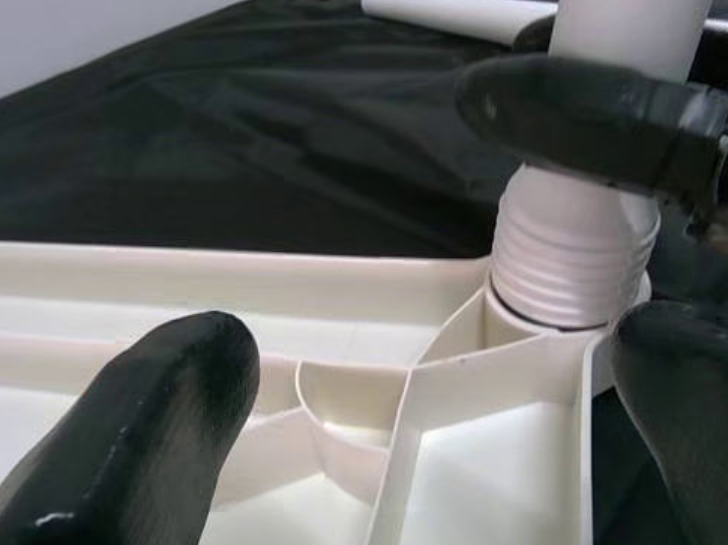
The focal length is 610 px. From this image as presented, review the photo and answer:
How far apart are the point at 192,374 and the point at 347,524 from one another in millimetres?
129

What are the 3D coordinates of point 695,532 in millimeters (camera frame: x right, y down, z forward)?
(43, 34, 77)

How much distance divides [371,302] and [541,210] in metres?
0.095

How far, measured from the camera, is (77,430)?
6.5 centimetres

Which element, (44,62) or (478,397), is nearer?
(478,397)

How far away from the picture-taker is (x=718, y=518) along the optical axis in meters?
0.071

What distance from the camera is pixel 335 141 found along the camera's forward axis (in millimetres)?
416

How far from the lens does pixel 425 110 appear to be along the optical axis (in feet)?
1.443

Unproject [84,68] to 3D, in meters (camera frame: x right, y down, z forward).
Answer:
(-0.276, -0.201, 0.620)

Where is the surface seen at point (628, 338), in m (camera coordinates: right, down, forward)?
(0.041, 0.010, 0.094)

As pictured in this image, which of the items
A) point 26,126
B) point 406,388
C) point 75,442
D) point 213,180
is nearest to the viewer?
point 75,442

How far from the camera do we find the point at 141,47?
0.655 meters

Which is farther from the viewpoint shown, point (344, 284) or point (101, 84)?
point (101, 84)

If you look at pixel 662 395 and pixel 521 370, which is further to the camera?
pixel 521 370

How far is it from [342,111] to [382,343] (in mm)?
250

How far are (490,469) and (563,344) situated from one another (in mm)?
47

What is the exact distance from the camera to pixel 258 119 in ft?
1.511

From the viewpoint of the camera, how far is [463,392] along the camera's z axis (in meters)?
0.201

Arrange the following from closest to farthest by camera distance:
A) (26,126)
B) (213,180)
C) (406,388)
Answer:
(406,388) < (213,180) < (26,126)

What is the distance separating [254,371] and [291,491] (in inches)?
4.48

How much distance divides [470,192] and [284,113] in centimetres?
18.4

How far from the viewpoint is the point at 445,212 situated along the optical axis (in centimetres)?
32.9

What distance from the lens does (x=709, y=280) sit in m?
0.265
